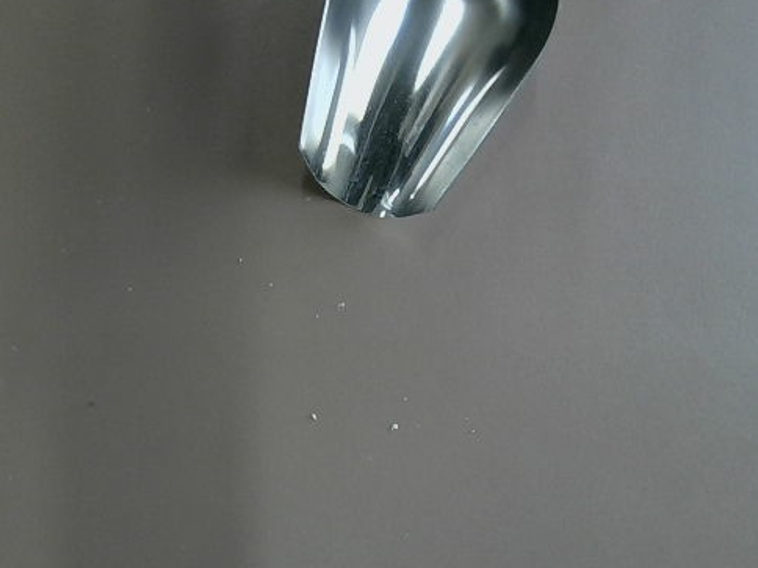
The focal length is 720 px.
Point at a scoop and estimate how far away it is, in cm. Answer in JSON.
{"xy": [428, 66], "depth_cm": 32.4}
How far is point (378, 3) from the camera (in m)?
0.317
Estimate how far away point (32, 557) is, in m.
0.346
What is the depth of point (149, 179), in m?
0.345
